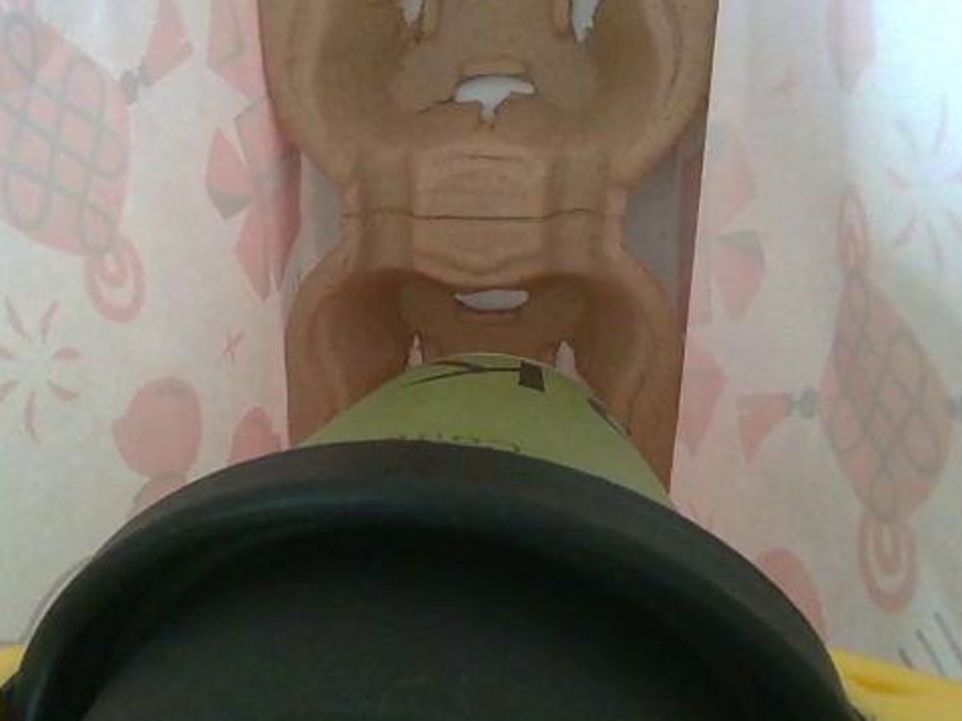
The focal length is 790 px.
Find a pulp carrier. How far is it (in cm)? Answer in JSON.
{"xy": [485, 107], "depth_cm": 22.9}
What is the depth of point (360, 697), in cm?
5.6
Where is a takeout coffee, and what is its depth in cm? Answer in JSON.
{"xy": [444, 669], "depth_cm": 5.7}
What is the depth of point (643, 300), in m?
0.196
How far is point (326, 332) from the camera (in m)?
0.221
